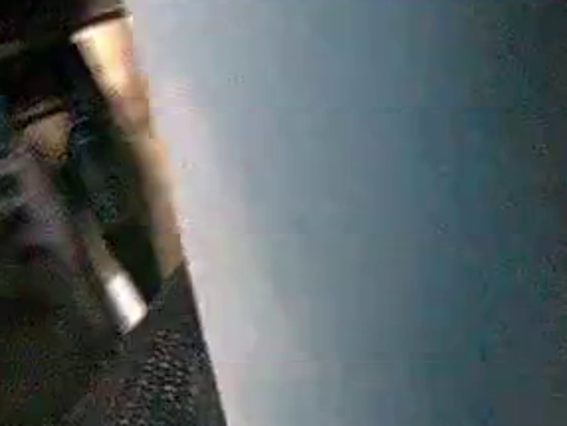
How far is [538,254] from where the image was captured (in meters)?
0.048

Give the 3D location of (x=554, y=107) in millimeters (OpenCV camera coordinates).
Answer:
(15, -6, 41)

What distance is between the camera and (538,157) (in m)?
0.043

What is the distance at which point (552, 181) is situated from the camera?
0.044 meters

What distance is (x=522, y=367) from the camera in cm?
5.4

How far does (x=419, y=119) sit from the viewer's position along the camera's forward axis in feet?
0.143

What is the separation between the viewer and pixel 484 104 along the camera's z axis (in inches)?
1.65

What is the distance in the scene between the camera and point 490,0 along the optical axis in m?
0.038

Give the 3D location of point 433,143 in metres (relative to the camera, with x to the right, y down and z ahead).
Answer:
(0.009, -0.004, 0.044)

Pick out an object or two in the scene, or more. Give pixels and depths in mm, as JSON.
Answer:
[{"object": "leg", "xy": [431, 151], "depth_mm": 45}]

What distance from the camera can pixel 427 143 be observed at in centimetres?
4.4
